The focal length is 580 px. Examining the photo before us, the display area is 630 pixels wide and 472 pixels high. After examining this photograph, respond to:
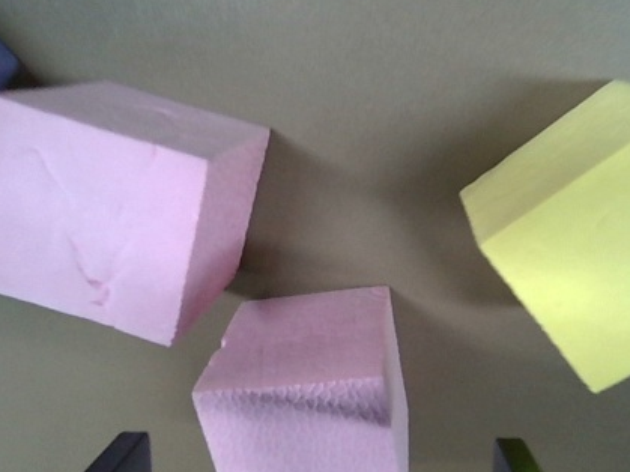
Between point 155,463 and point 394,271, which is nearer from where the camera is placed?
point 394,271

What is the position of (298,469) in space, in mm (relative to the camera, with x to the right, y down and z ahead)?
(-5, 74, 183)

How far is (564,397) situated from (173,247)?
167mm

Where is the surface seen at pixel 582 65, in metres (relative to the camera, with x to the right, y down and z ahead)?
(0.089, -0.057, 0.188)

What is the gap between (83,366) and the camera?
26.1cm

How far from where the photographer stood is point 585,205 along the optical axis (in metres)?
0.15

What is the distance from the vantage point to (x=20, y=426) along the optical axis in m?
0.28

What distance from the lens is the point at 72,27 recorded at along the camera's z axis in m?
0.21

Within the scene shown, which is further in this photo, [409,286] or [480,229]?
[409,286]

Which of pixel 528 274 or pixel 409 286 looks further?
pixel 409 286

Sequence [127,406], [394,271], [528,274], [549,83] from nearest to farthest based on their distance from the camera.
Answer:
[528,274] → [549,83] → [394,271] → [127,406]

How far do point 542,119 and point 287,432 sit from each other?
134 mm

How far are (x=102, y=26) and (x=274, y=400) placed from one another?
14.2 centimetres

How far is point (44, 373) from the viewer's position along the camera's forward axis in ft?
0.87

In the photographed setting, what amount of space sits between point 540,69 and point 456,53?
0.095 feet

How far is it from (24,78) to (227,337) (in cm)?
12.0

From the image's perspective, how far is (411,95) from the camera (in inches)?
7.91

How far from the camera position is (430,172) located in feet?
0.68

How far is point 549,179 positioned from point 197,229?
0.10 metres

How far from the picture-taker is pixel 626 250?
14.8 centimetres

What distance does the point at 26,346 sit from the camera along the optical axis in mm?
262

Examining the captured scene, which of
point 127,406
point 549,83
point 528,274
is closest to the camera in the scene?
point 528,274

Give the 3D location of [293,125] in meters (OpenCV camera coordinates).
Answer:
(-0.007, -0.040, 0.211)
